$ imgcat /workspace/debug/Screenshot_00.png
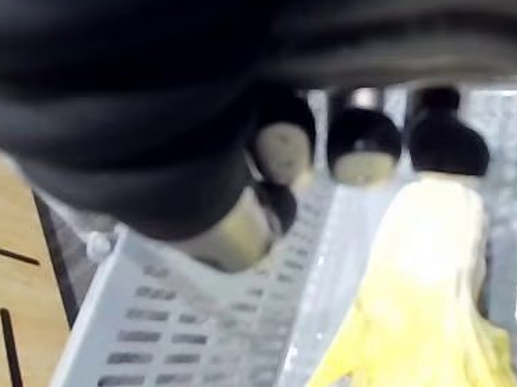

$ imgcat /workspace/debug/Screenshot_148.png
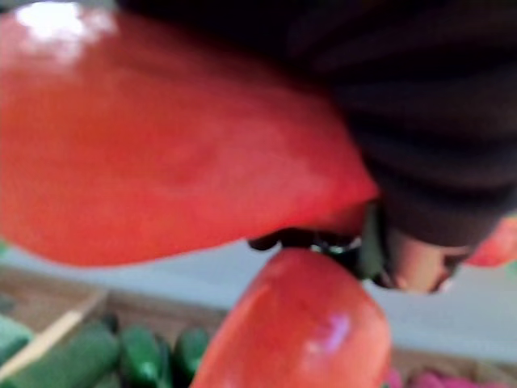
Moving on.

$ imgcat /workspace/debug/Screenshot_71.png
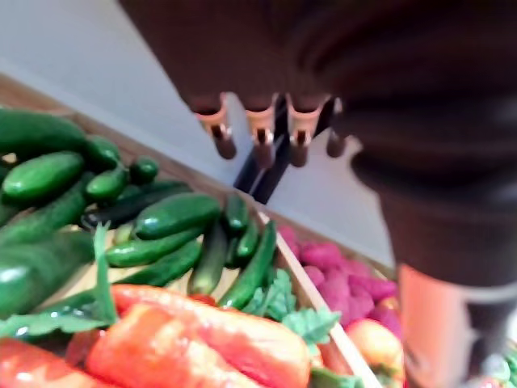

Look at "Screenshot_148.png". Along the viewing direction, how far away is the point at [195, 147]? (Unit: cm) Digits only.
6.6
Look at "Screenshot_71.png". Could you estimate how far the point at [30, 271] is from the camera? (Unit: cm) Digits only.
11.3
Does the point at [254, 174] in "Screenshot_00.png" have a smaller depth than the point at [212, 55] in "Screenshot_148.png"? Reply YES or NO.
NO
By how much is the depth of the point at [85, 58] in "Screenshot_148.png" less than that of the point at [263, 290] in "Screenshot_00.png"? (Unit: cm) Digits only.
27.2
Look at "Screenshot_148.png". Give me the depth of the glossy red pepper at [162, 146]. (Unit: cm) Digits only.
6.4
